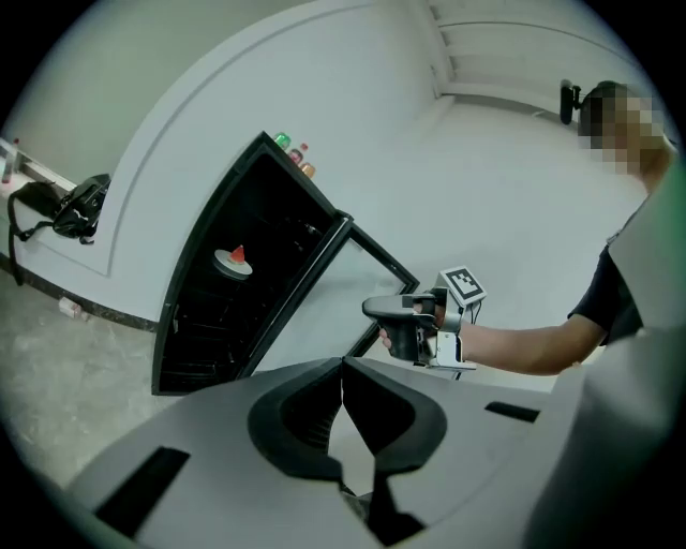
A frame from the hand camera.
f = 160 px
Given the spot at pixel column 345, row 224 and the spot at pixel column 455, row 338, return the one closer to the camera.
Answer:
It's the spot at pixel column 455, row 338.
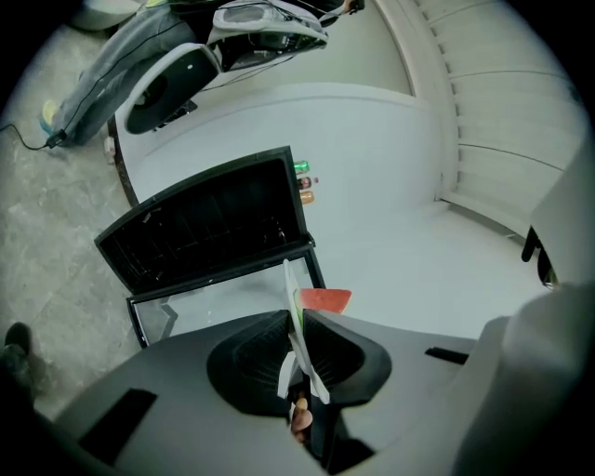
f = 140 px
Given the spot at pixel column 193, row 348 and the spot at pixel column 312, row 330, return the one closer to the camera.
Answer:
It's the spot at pixel column 193, row 348.
